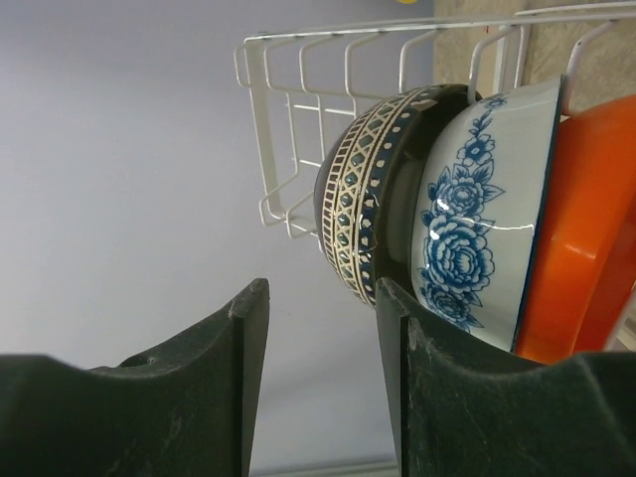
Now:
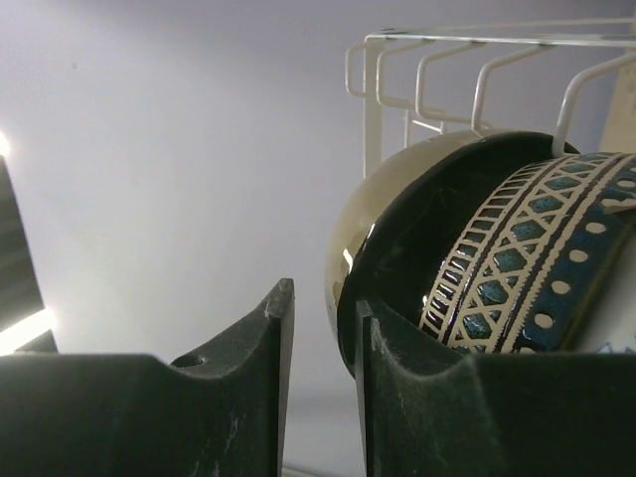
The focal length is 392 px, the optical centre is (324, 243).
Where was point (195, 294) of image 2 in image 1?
[94, 324]
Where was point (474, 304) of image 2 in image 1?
moved
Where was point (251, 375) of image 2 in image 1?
on the gripper
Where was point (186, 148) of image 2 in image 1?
[59, 170]
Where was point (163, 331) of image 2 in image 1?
hidden
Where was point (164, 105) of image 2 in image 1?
[25, 128]
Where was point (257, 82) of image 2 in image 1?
[131, 96]
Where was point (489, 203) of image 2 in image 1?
moved
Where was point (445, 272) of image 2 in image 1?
moved
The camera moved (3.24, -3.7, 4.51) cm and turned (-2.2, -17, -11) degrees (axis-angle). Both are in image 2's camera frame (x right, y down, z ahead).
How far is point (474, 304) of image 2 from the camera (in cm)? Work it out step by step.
Same point in image 1: it moved, so can't triangulate
Depth: about 8.7 cm
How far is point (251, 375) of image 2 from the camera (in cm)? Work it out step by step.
Same point in image 1: it moves with the camera, so can't triangulate
Depth: about 6.5 cm
